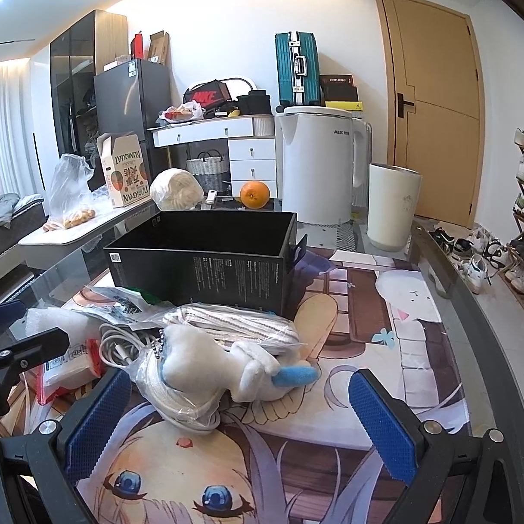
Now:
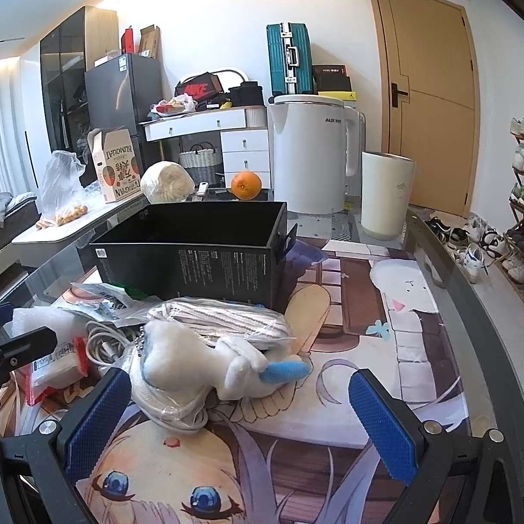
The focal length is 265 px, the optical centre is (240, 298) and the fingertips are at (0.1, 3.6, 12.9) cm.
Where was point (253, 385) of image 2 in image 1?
[266, 388]
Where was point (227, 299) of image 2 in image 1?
[239, 306]
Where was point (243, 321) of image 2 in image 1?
[257, 327]
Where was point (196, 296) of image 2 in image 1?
[208, 302]
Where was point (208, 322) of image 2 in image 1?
[222, 327]
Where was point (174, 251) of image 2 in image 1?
[189, 258]
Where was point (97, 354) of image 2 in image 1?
[110, 356]
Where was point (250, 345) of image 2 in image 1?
[263, 350]
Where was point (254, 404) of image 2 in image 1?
[265, 407]
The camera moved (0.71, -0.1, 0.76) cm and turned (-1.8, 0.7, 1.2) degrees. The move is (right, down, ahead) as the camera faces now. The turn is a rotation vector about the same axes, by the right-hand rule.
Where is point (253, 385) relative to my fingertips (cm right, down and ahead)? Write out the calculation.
Same point in image 1: (266, 388)
Lens distortion: small
Corrected for the turn = (266, 388) rotated by (1.8, -0.7, -1.2) degrees = (264, 378)
Parallax in x = 264 - 253 = 11 px
Pixels from centre = 264 - 240 = 24 px
Depth = (focal length * move right - pixels from centre * move ahead) / parallax = (265 * 0.71 - 24 * 0.76) / 11 = (188.15 - 18.24) / 11 = 169.91 / 11 = 15.4 cm
Right of the camera ~ 0.8 cm
Down from the camera ~ 5.3 cm
Offset = (right, down, depth) - fingertips = (0.8, 5.3, 15.4) - (0.1, 3.6, 12.9) = (0.7, 1.7, 2.5) cm
Is that point where the fingertips would close? no
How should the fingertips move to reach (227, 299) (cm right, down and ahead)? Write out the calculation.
Same point in image 1: (239, 306)
Lens distortion: small
Corrected for the turn = (239, 306) rotated by (1.8, -0.7, -1.2) degrees = (236, 298)
Parallax in x = 236 - 227 = 9 px, too small to triangulate
Depth ~ 22.8 cm
Right of the camera = (x - centre x) * depth / focal length = (227 - 240) * 22.8 / 265 = -1.1 cm
Down from the camera = (y - centre y) * depth / focal length = (299 - 298) * 22.8 / 265 = 0.1 cm
Offset = (right, down, depth) - fingertips = (-1.1, 0.1, 22.8) - (0.1, 3.6, 12.9) = (-1.2, -3.5, 9.9) cm
Is that point where the fingertips would close? no
